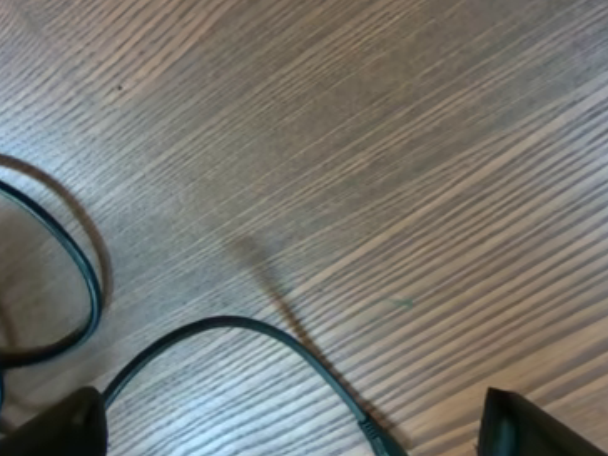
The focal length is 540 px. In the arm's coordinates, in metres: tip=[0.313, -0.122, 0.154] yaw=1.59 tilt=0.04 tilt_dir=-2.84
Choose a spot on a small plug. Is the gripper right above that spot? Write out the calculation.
Small plug: at (393, 455)
Going straight down, the gripper lands at: (306, 156)
Offset right in the image ≈ 0.052 m
Offset up in the image ≈ -0.178 m
Image right, in the arm's axes = (cos(yaw), sin(yaw)) = (cos(1.59), sin(1.59)) = (-0.019, 1.000)
Image up, in the arm's axes = (-sin(yaw), cos(yaw)) = (-1.000, -0.019)
Move = offset right · image right + offset up · image up = 0.052 · (-0.019, 1.000) + (-0.178) · (-1.000, -0.019) = (0.177, 0.055) m
Goal = tip + move = (0.313, -0.122) + (0.177, 0.055) = (0.490, -0.067) m
Length of the move = √(0.177² + 0.055²) = 0.185 m
Lined up (within 0.02 m)? 0.185 ≥ 0.02, so no
